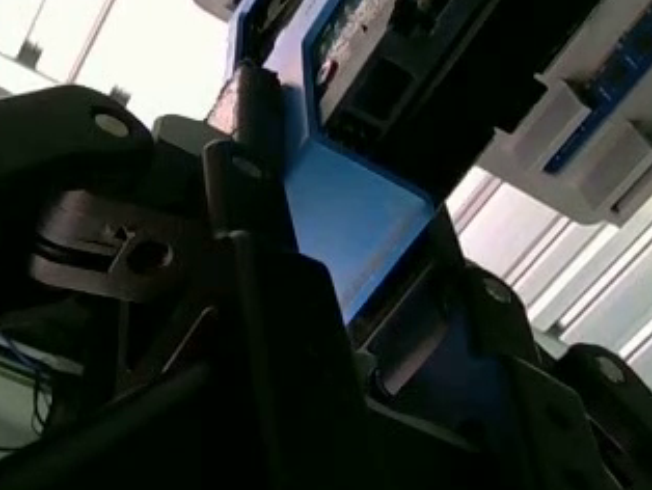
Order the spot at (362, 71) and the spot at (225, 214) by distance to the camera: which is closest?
the spot at (225, 214)

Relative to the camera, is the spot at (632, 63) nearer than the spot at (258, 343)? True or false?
false

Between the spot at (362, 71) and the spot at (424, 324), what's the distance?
approx. 4.0 centimeters

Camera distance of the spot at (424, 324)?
approx. 12.9 centimeters

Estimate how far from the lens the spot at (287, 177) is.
approx. 13.1 centimeters

